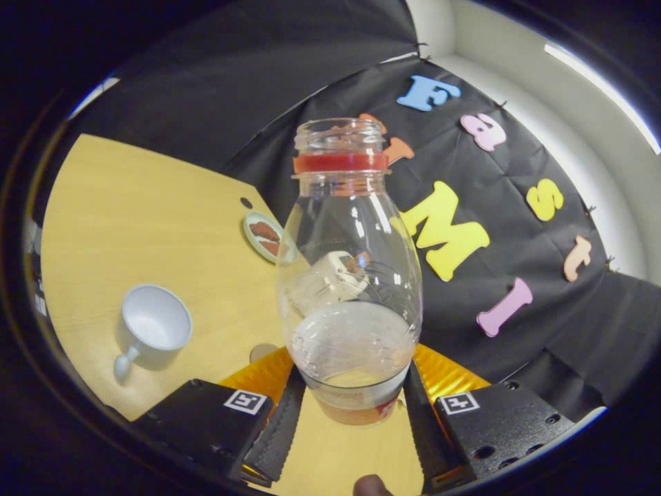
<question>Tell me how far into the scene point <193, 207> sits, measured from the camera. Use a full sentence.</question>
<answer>Point <193, 207> appears at a camera distance of 0.531m.</answer>
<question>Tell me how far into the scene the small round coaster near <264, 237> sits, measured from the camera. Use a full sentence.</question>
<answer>The small round coaster near <264, 237> appears at a camera distance of 0.660m.</answer>
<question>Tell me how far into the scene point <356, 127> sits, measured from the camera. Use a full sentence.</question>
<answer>Point <356, 127> appears at a camera distance of 0.069m.</answer>
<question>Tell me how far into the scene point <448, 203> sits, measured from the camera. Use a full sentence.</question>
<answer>Point <448, 203> appears at a camera distance of 0.793m.</answer>
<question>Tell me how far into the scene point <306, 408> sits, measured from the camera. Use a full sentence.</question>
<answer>Point <306, 408> appears at a camera distance of 0.296m.</answer>
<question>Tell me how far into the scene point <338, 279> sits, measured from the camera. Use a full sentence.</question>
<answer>Point <338, 279> appears at a camera distance of 0.077m.</answer>
